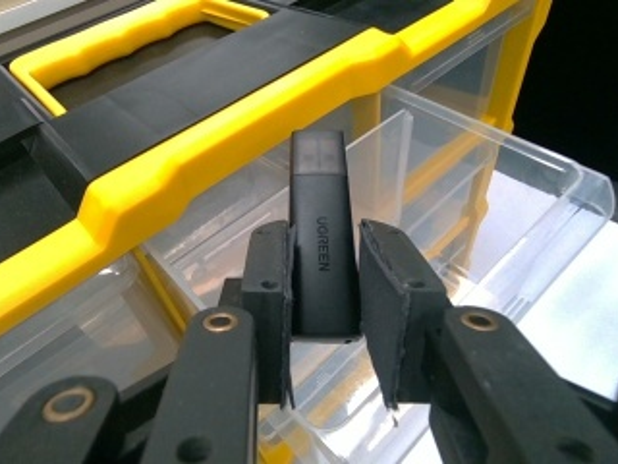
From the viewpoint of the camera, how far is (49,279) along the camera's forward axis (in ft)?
0.356

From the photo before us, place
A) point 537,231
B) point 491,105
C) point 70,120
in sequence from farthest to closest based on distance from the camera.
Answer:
1. point 491,105
2. point 70,120
3. point 537,231

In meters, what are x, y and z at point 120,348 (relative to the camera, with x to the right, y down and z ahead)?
(-0.073, 0.045, 0.158)

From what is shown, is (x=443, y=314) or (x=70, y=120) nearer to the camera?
(x=443, y=314)

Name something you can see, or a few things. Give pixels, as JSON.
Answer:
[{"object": "open drawer", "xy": [489, 194]}]

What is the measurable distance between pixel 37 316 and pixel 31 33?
1.214 m

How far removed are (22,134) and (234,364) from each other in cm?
13.5

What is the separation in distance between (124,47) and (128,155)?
0.391 ft

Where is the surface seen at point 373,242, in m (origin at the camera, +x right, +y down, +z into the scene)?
(0.014, 0.002, 0.094)

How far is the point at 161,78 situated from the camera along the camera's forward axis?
0.524ft

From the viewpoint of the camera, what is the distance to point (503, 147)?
0.153 metres

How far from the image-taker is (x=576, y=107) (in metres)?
1.198

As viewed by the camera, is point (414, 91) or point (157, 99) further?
point (414, 91)

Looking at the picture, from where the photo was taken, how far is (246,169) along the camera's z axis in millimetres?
156

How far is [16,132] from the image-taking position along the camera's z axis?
0.467ft

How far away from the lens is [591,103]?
1165mm

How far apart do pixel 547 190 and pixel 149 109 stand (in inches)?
5.51

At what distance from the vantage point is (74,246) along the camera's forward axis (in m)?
0.114
